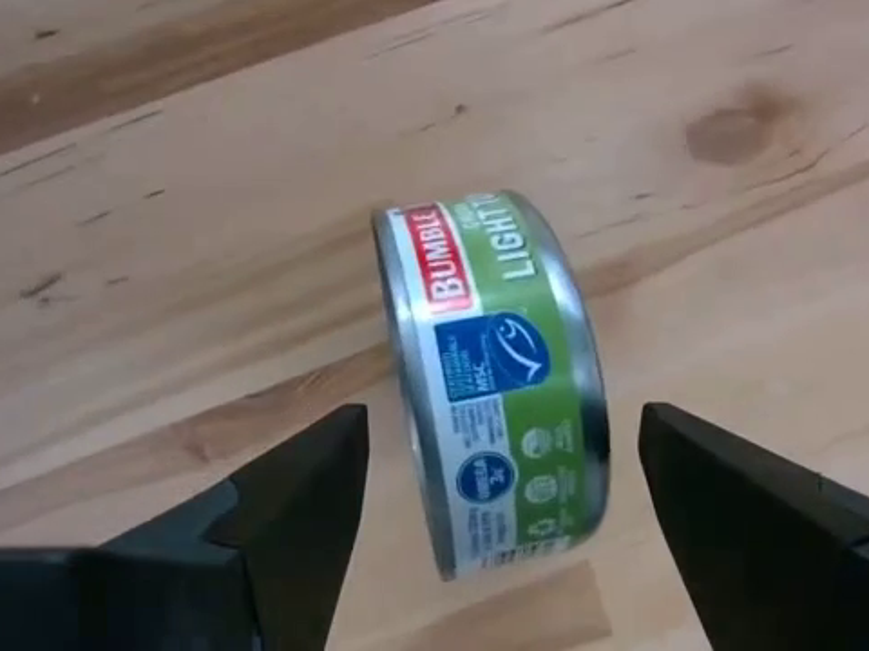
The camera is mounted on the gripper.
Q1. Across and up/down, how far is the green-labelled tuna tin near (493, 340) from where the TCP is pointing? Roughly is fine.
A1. left by 0.00m and up by 0.02m

